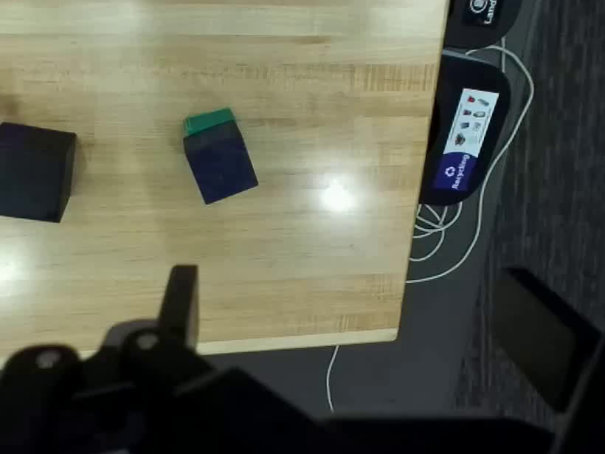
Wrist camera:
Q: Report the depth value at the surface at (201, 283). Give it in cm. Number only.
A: 59.2
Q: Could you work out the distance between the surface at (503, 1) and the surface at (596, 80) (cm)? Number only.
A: 73.2
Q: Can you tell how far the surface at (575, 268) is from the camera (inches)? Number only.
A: 74.2
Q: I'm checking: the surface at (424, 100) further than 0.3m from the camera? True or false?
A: true
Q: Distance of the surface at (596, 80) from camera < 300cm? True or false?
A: true
